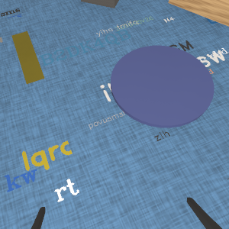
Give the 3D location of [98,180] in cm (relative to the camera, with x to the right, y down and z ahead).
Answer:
(-1.2, 4.9, 15.8)

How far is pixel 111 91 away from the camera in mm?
199

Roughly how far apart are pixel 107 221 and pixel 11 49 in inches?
7.64

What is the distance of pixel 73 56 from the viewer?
0.224 m

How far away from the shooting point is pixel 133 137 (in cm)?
17.7

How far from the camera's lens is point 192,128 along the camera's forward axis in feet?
0.600

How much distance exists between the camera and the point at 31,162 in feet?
0.539

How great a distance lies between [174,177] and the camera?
0.161 meters

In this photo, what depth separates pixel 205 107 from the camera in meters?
0.189

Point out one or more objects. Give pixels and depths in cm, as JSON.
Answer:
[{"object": "coaster", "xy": [162, 86], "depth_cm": 20.0}]

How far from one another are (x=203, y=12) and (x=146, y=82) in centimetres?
11.9

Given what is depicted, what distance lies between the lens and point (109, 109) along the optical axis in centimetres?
19.1

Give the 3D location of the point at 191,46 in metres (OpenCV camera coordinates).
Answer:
(0.077, -0.068, 0.233)
